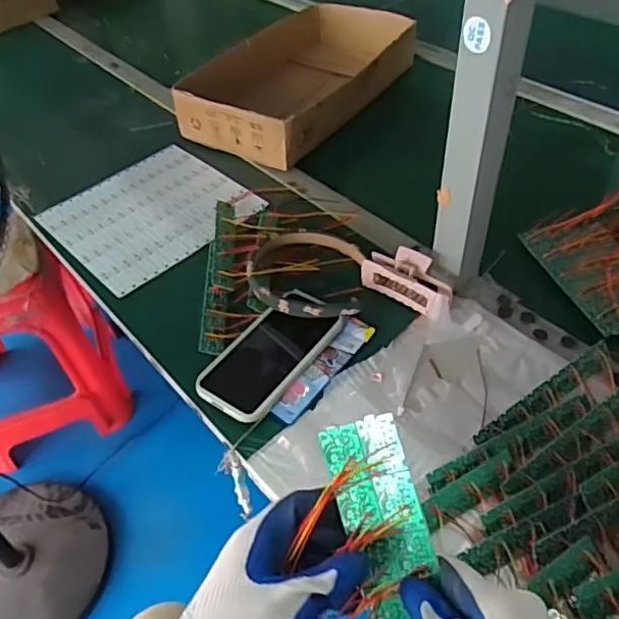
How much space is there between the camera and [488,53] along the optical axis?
47.7 centimetres

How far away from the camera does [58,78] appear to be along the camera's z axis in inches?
44.01

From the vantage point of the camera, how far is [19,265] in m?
1.19

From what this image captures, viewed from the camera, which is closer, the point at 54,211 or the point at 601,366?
the point at 601,366

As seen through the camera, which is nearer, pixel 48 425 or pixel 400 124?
pixel 400 124

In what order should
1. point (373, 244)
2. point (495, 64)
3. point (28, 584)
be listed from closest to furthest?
point (495, 64), point (373, 244), point (28, 584)

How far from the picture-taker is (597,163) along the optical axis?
0.82 meters

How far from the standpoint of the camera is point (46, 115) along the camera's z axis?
41.51 inches

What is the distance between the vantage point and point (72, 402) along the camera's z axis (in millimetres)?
1310

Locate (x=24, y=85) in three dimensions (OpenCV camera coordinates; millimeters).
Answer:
(-562, -443, 1163)

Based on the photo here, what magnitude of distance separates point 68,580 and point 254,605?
3.456 feet

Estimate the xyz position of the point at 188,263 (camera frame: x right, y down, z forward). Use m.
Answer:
(-0.155, -0.059, 0.753)

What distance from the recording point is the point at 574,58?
44.79 inches

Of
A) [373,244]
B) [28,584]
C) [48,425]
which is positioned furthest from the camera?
[48,425]

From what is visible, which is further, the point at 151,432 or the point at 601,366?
the point at 151,432

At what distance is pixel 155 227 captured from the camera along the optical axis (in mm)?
787

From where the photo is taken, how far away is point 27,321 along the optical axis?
1161mm

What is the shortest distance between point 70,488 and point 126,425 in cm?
18.2

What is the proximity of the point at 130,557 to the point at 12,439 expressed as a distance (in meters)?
0.36

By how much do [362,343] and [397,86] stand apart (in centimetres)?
60.1

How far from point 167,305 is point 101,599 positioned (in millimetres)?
789

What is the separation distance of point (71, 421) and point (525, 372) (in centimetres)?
108.8

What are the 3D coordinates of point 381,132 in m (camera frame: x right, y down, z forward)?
(0.122, -0.299, 0.994)
